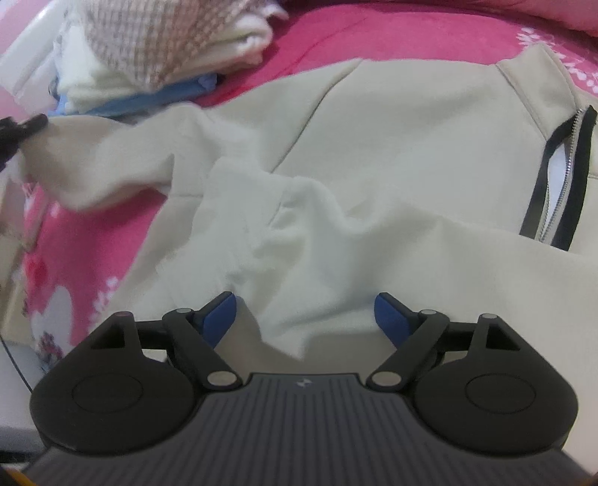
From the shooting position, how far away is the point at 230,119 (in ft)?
0.808

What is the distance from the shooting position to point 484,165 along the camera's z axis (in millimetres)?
135

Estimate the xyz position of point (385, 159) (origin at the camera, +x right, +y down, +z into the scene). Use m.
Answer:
(0.050, -0.052, 0.167)

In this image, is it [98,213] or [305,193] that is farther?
[98,213]

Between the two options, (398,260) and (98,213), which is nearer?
(398,260)

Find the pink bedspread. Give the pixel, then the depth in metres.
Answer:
(321,33), 0.268 metres

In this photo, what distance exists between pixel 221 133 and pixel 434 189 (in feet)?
0.623

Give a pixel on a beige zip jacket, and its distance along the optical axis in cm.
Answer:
[392, 157], 16.5 cm

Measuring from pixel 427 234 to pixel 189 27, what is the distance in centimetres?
28.8

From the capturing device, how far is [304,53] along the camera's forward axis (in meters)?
0.259

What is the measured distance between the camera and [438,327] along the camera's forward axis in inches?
3.18

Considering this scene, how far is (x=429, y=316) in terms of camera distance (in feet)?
0.297

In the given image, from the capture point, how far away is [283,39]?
293mm

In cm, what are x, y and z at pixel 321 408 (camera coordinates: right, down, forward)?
(0.3, 3.4, 5.0)

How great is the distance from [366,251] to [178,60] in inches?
10.71

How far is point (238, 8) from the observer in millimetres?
225

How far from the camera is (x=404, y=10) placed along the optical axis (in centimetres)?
24.1

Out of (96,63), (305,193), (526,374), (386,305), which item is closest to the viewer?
(526,374)

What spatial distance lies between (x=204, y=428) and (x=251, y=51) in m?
0.330
